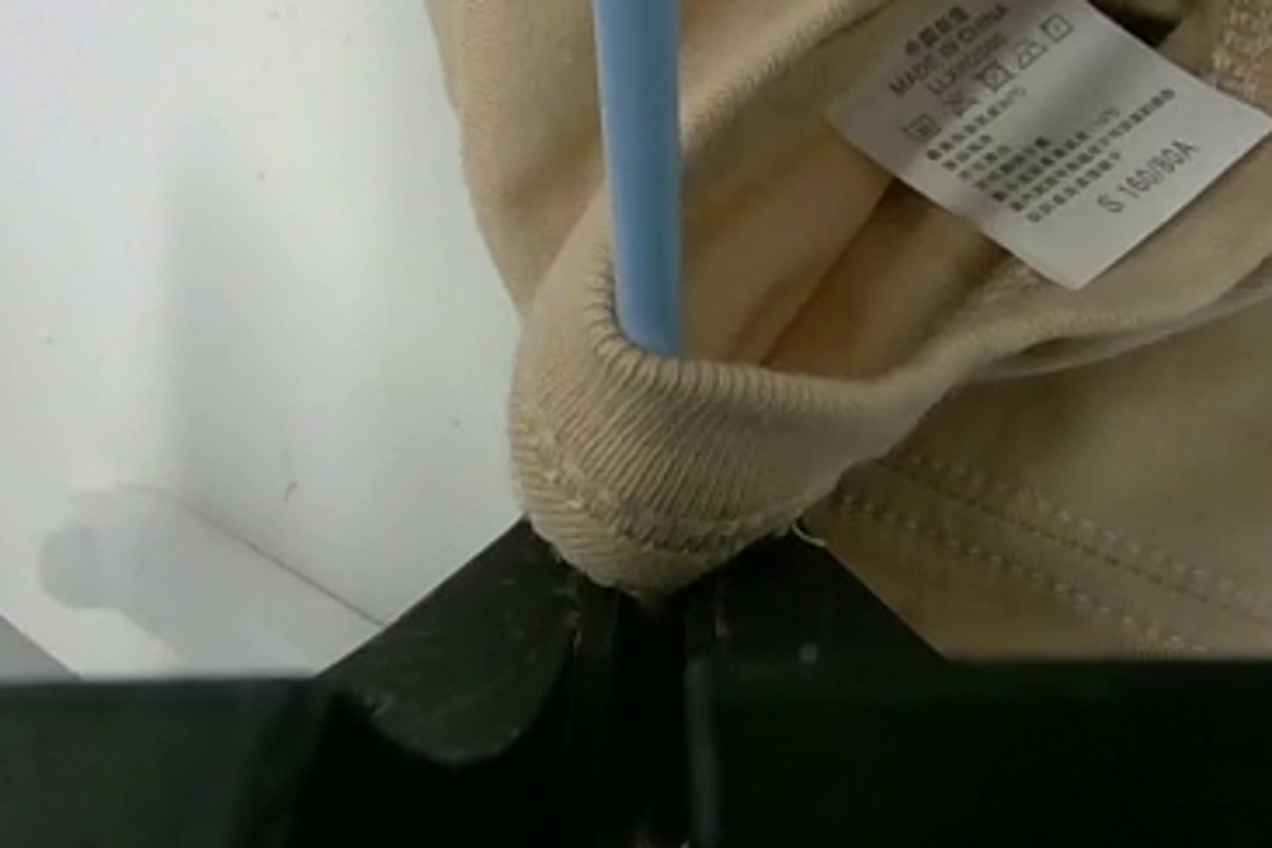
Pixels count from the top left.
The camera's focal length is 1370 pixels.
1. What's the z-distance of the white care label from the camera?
approximately 0.133 meters
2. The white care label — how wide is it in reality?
approximately 0.031 meters
